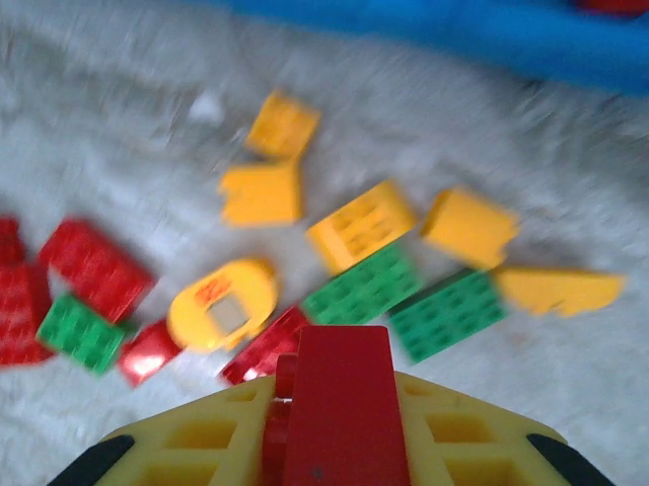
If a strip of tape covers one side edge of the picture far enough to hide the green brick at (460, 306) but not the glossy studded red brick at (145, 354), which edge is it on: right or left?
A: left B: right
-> B
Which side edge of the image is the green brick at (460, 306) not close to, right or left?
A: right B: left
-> B
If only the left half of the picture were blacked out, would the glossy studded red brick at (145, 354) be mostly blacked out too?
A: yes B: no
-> A
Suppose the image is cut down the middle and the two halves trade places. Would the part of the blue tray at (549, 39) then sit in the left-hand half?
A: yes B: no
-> A
